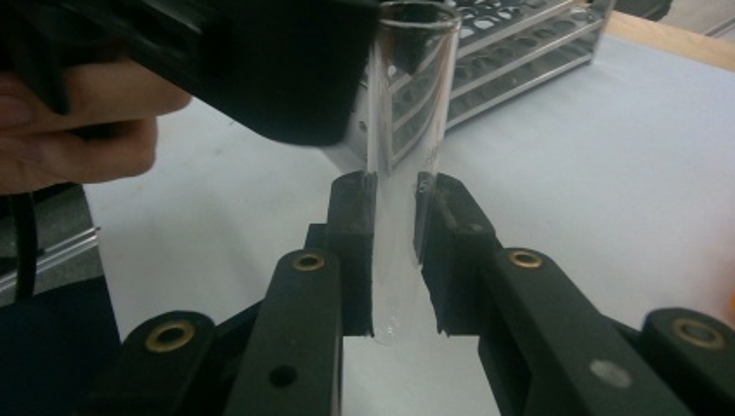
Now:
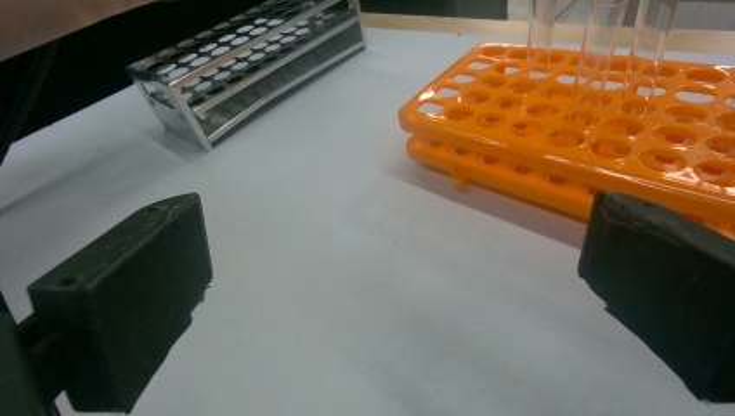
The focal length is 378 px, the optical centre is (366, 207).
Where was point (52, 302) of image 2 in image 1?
on the gripper
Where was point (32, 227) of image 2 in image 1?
[154, 225]
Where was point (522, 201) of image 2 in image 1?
out of view
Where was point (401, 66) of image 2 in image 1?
[653, 111]
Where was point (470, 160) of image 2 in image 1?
out of view
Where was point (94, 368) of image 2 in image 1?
on the gripper
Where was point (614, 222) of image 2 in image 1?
on the gripper
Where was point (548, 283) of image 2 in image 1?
out of view
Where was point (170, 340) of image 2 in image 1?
on the gripper
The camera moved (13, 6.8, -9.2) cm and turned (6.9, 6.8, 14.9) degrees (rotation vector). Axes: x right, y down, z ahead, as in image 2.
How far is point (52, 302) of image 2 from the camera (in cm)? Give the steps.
Match in image 1: it moves with the camera, so can't triangulate
Depth ≈ 5.4 cm
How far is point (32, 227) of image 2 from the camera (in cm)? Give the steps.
Match in image 1: (154, 225)
Lens distortion: small
With the camera's turn undone = (154, 225) rotated by (-6.9, -6.8, -14.9) degrees = (105, 340)
Shift in y = 340 − 227 = 113 px
Pixels from centre = 340 − 207 = 133 px
Depth = (focal length × move down − pixels from centre × move ahead) / shift = (378 × 6.8 − 133 × (-9.2)) / 113 = (2570.4 − (-1223.6)) / 113 = 3794 / 113 = 33.6 cm
